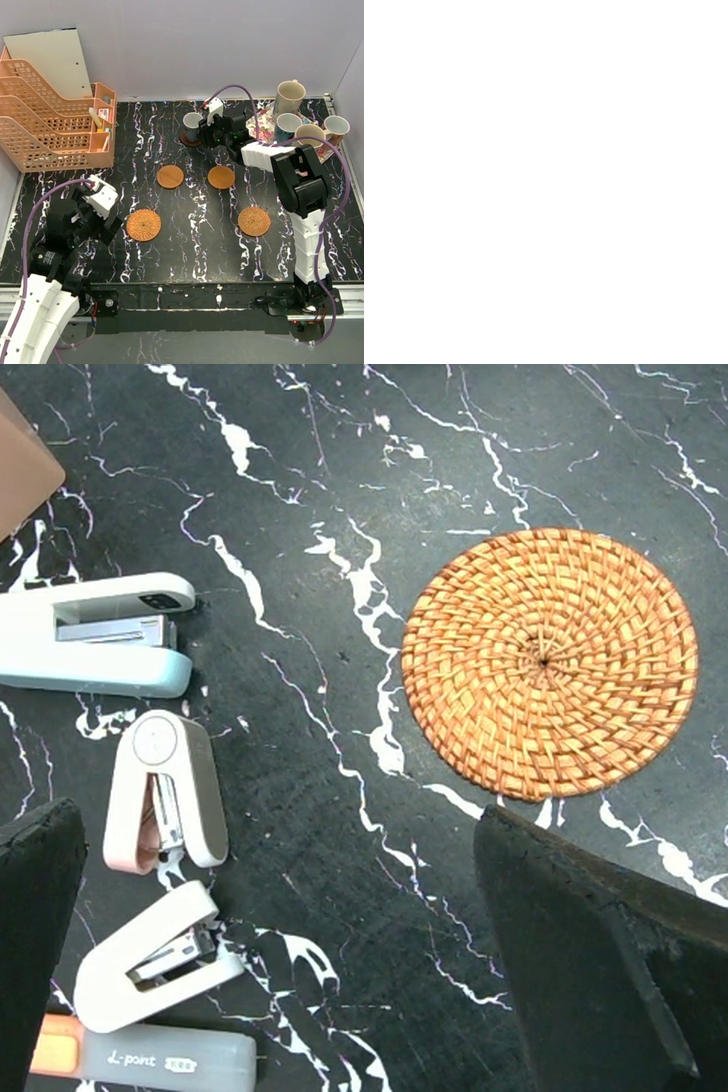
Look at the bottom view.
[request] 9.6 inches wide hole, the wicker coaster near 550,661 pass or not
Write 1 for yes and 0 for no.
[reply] 1
